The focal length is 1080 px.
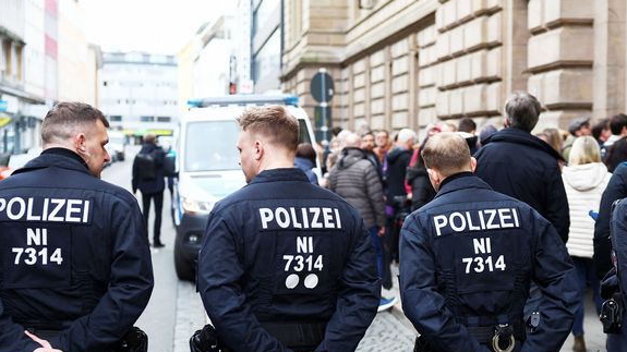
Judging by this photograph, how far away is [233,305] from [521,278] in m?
1.21

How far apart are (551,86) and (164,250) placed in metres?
6.87

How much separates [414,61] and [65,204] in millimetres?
22336

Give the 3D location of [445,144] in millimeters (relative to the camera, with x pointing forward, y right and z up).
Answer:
(4406, 539, 129)

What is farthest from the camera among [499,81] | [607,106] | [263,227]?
[499,81]

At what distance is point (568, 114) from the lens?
45.9 ft

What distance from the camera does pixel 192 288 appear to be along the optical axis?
12992 mm

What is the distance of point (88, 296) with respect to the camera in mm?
3976

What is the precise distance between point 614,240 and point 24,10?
7039 cm

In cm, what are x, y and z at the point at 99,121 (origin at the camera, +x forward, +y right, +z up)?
(424, -83, 21)

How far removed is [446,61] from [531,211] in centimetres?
1527

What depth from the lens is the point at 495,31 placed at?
1685 centimetres

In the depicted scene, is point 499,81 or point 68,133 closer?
point 68,133

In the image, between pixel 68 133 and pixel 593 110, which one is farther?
pixel 593 110

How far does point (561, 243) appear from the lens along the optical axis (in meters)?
4.36

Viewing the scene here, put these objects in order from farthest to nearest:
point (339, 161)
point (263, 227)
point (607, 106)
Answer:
1. point (607, 106)
2. point (339, 161)
3. point (263, 227)

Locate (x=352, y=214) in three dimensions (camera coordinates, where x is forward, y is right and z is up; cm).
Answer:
(409, 15, -14)

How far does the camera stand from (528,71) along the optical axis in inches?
610

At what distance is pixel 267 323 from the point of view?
153 inches

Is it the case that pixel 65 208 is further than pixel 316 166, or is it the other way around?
pixel 316 166

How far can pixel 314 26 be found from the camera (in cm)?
3926

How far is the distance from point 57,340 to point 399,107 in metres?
23.5

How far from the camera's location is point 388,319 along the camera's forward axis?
10.5m
